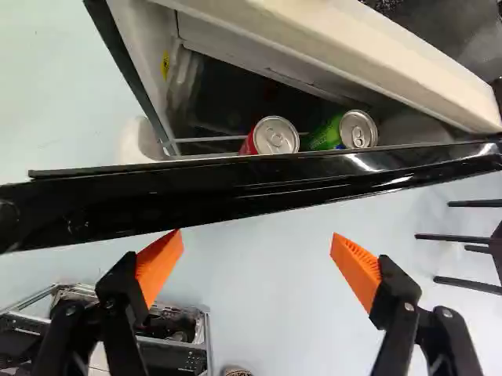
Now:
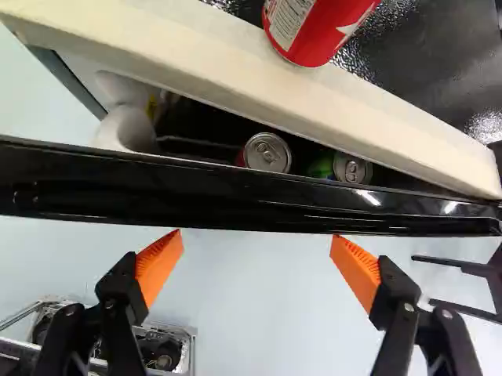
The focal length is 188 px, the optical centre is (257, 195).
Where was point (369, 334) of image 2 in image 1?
hidden
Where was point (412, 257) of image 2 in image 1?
[415, 235]
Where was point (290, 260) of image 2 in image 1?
[296, 240]
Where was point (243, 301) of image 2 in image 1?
[252, 280]
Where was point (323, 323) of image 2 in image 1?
[331, 300]
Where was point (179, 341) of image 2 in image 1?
[193, 318]
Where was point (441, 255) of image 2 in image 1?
[444, 233]
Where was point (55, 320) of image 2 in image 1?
on the gripper
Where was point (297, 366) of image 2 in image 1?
[307, 342]
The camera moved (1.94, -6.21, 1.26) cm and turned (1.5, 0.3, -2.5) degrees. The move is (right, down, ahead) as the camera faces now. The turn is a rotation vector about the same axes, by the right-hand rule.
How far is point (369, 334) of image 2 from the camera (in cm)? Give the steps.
In image 1: hidden, so can't triangulate
Estimated depth ≈ 105.7 cm
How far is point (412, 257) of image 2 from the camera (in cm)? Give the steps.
In image 1: (415, 235)
Lens distortion: small
Corrected for the turn = (415, 235) rotated by (-1.5, -0.3, 2.5) degrees = (412, 247)
Parallax in y = 247 − 257 = -10 px
Pixels from centre = 247 − 195 = 52 px
Depth = (focal length × move down − pixels from centre × move ahead) / parallax = (188 × (-6.21) − 52 × 1.26) / (-10) = (-1167.48 − 65.52) / (-10) = -1233 / (-10) = 123.3 cm
